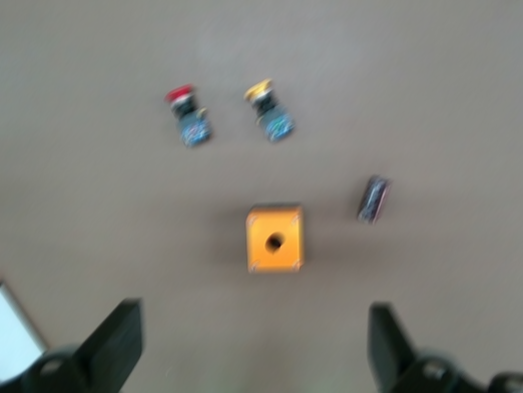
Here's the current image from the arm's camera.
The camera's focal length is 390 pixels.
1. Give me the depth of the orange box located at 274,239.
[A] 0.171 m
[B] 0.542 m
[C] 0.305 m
B
